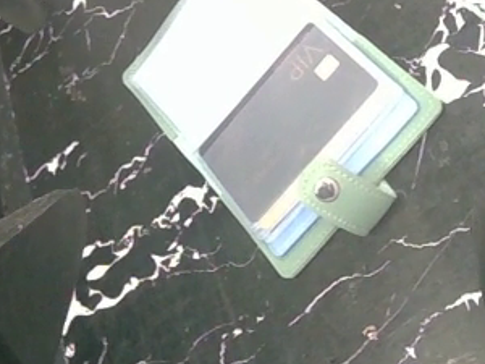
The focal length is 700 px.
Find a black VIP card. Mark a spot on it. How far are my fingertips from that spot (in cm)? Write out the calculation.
Where the fingertips would meet: at (276, 204), depth ≈ 14.9 cm
Black VIP card: at (316, 86), depth ≈ 32.4 cm
Forward = object depth - fingertip depth = 32.4 - 14.9 = 17.5 cm
Right of the fingertips ≈ 1.6 cm
Down from the fingertips ≈ -3.2 cm
Distance = √(forward² + right² + down²) = √(17.5² + 1.6² + (-3.2)²) = 17.9 cm
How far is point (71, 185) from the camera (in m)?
0.41
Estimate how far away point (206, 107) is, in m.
0.35
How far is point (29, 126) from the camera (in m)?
0.44
